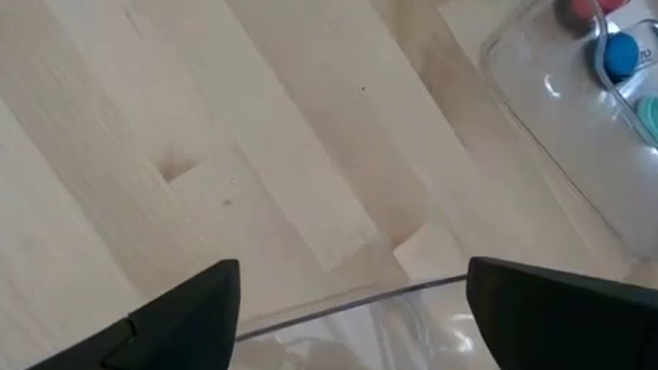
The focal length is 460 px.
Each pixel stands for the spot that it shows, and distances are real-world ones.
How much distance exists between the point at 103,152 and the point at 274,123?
102mm

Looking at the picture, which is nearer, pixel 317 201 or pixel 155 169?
pixel 155 169

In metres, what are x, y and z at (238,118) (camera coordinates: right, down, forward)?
(-0.056, -0.041, 0.284)

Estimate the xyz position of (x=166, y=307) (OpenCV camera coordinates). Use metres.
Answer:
(-0.028, 0.021, 0.078)

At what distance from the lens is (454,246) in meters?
0.32

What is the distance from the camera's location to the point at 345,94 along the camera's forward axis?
313 millimetres

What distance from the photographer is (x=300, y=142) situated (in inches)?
11.63

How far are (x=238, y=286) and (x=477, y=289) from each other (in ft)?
0.18

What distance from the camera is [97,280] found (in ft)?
0.79

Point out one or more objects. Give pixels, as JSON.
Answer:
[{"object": "clear tray", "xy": [433, 318]}]

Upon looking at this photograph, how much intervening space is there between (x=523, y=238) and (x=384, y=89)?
0.15m

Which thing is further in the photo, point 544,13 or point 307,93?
point 544,13

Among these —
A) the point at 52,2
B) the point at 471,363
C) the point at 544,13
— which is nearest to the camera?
the point at 52,2

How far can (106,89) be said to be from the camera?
0.856ft

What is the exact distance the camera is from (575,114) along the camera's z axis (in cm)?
38.2

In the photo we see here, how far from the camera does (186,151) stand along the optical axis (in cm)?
27.0

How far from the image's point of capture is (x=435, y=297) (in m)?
0.31

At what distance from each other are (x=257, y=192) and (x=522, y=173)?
0.668 ft
